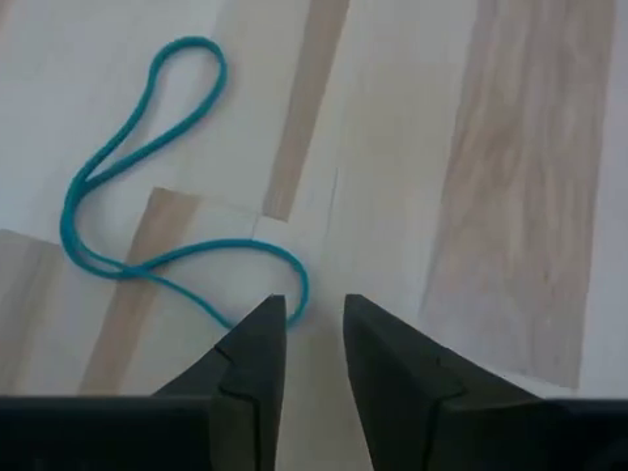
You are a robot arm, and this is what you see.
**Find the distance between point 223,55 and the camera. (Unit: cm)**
13.8 centimeters

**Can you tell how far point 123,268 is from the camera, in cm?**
11.9 centimeters

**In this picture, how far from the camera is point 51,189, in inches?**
4.9 inches

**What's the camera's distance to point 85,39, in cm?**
13.8 centimeters

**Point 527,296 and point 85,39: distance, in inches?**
6.4 inches

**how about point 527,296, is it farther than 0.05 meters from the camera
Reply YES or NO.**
YES

